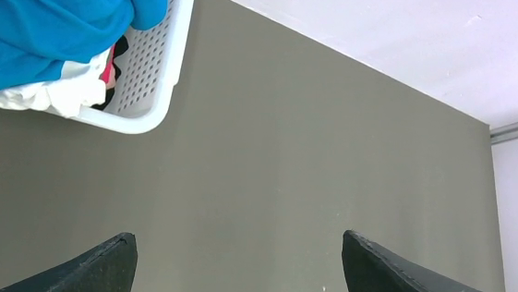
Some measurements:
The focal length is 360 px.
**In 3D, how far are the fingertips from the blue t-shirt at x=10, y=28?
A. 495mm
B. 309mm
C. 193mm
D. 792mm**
C

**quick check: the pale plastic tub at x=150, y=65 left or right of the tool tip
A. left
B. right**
A

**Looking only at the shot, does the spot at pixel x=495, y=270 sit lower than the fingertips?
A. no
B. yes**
B

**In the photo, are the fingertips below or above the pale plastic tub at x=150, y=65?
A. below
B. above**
A

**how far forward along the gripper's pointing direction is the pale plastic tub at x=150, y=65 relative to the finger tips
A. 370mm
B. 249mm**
B

